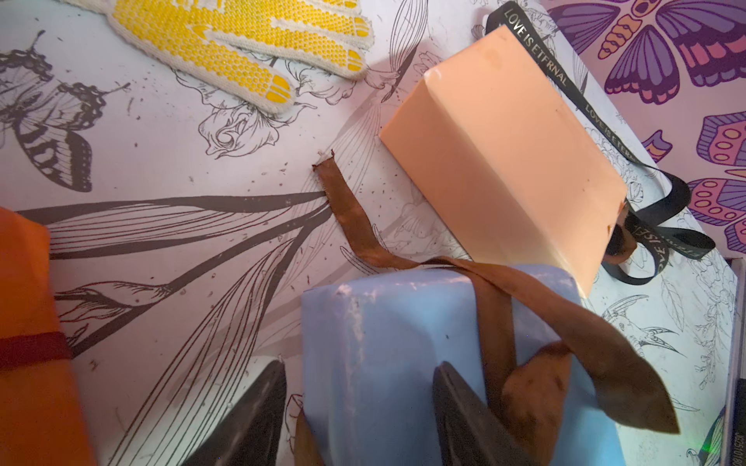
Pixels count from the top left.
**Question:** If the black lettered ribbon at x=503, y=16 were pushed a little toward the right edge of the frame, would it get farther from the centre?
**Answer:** yes

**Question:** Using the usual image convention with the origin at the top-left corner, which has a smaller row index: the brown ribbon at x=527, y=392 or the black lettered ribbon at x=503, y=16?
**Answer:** the black lettered ribbon

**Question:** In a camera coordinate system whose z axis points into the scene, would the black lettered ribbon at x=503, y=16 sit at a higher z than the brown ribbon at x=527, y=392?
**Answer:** yes

